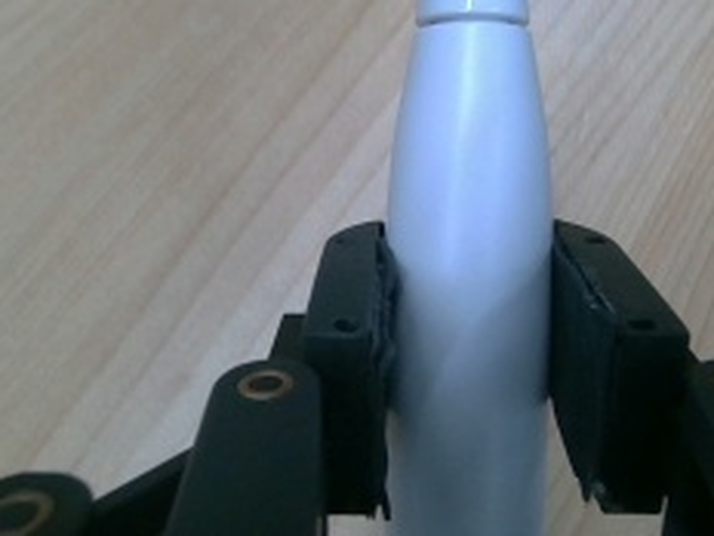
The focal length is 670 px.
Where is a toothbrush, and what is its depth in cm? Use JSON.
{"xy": [469, 170], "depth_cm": 9.2}
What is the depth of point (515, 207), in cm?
9.3
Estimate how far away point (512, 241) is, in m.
0.093
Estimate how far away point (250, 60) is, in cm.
19.2
